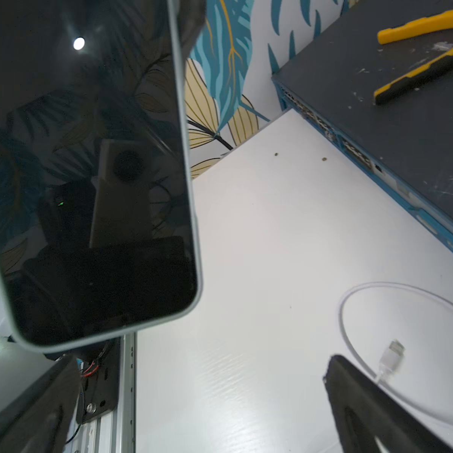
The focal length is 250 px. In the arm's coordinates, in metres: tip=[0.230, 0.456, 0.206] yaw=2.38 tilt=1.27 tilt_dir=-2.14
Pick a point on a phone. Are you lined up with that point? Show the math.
Phone: at (57, 79)
Going straight down, the gripper lands at: (320, 430)
Gap right in the image ≈ -0.002 m
Gap up in the image ≈ 0.059 m
Image right, in the arm's axes = (cos(yaw), sin(yaw)) = (cos(2.38), sin(2.38)) = (-0.724, 0.690)
Image up, in the arm's axes = (-sin(yaw), cos(yaw)) = (-0.690, -0.724)
Move = gap right × image right + gap up × image up = -0.002 × (-0.724, 0.690) + 0.059 × (-0.690, -0.724) = (-0.039, -0.044) m
Target = tip + move = (0.230, 0.456) + (-0.039, -0.044) = (0.191, 0.412) m
Length of the move = √((-0.039)² + (-0.044)²) = 0.059 m
Lined up (within 0.02 m)? 0.059 ≥ 0.02, so no
